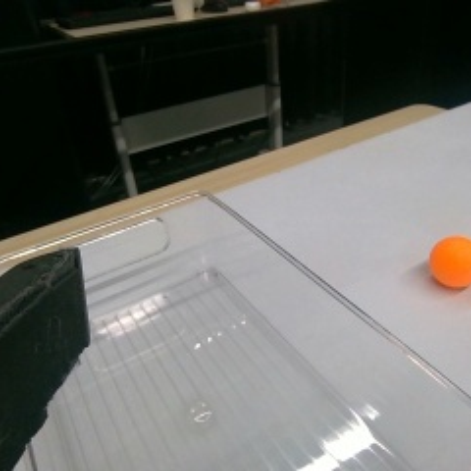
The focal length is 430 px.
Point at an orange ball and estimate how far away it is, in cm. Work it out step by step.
Position in the image: (458, 260)
Opposite edges: (457, 236), (457, 287)
Span in pixels = 287 - 236 = 51 px
Physical span: about 4.0 cm
Depth = focal length * physical span / span in pixels = 430 * 4.0 / 51 = 33.7 cm
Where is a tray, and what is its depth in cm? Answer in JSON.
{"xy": [240, 373], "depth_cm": 28.7}
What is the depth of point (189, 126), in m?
2.055
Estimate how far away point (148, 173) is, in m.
2.260
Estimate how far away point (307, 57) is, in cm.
237.4
